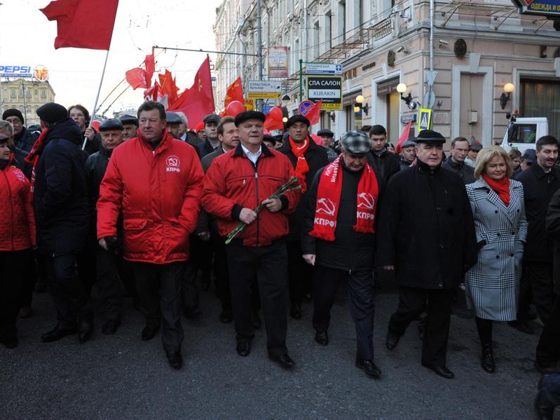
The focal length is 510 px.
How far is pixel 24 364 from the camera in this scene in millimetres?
4194

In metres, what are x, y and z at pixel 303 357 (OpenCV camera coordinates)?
(0.20, 1.28, 4.41)

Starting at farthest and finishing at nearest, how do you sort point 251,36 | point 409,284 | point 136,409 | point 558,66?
point 251,36 > point 558,66 > point 409,284 > point 136,409

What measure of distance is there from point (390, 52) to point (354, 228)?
16.0 metres

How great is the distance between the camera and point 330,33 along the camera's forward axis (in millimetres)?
25829

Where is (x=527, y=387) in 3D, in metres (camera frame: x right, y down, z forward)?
(1.88, 1.35, 3.89)

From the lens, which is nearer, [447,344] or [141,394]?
[141,394]

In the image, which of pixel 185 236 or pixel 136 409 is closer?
pixel 136 409

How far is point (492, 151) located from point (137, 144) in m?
2.97

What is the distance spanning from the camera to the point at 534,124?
49.8ft

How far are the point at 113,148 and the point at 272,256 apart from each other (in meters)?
2.18

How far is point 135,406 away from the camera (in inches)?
138

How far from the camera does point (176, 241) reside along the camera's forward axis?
4193 mm

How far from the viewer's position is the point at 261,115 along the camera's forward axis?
14.1 ft

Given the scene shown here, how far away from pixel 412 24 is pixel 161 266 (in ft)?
50.7

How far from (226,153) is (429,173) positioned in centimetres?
169

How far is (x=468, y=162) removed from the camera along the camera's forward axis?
747cm

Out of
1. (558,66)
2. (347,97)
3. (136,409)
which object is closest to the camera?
(136,409)

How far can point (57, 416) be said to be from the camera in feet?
11.1

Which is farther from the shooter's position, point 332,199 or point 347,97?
point 347,97

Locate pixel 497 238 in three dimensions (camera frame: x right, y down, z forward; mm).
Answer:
(1781, 235, 4184)

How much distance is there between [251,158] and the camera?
4336 millimetres

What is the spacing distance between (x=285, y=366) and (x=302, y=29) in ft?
93.8
